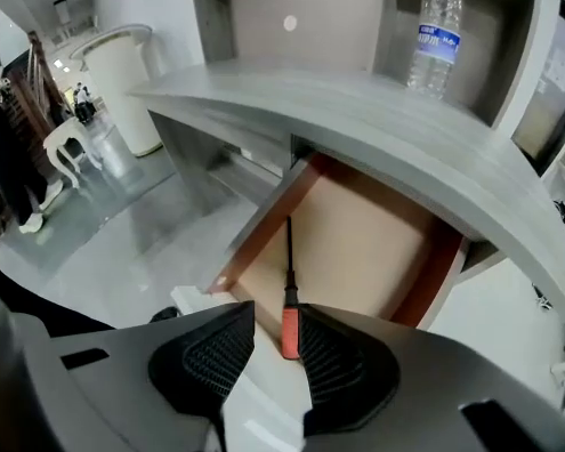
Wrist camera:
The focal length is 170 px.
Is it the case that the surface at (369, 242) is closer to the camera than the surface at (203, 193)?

Yes

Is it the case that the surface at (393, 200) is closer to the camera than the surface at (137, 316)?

Yes

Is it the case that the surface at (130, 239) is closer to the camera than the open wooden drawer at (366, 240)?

No

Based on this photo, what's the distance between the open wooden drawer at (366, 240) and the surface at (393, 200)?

5.4 centimeters

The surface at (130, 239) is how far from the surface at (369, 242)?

102.2 centimeters

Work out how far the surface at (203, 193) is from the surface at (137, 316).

69.6 centimeters

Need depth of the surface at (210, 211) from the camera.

91.0 centimeters

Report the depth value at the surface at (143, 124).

71.7 centimeters

